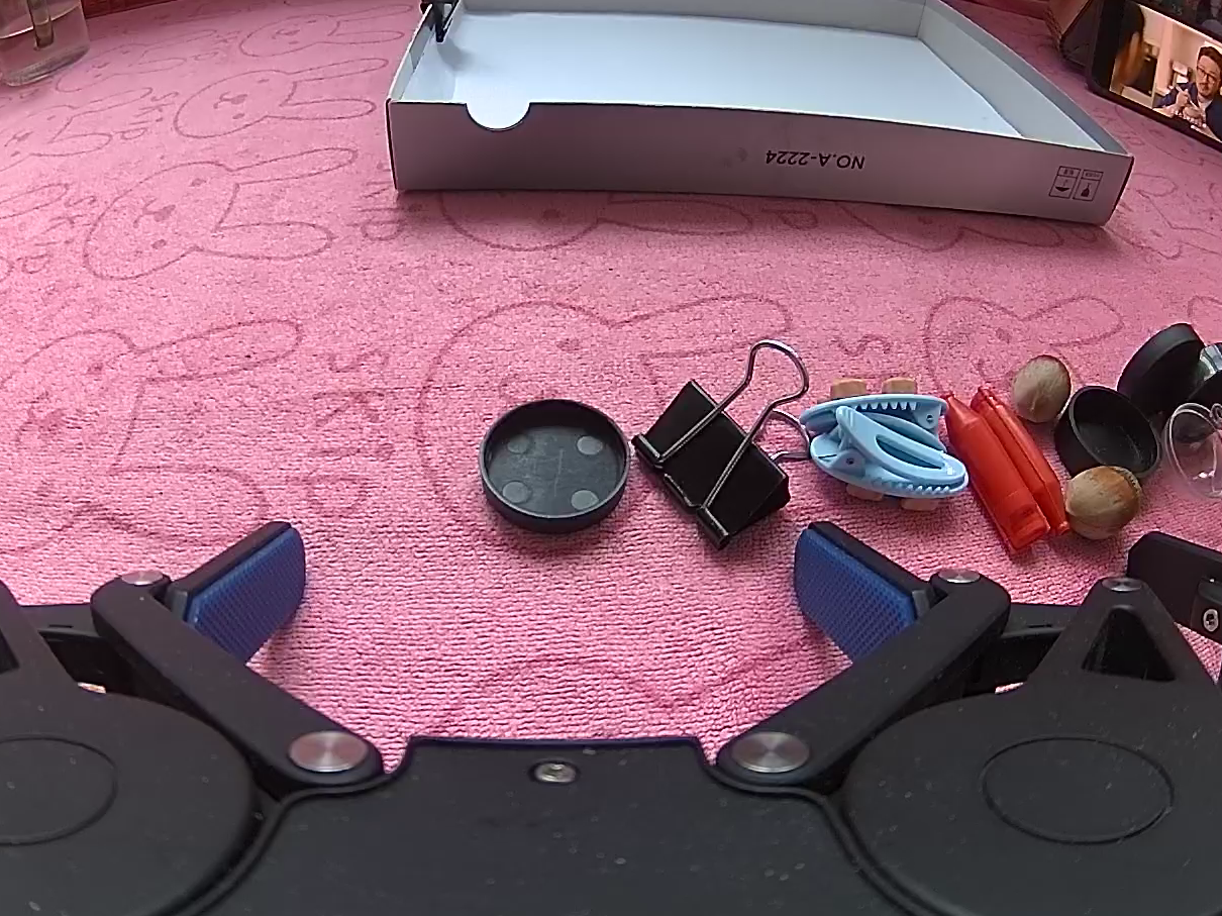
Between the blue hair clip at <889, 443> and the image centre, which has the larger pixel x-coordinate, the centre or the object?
The object.
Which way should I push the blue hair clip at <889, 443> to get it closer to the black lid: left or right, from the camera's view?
Left.
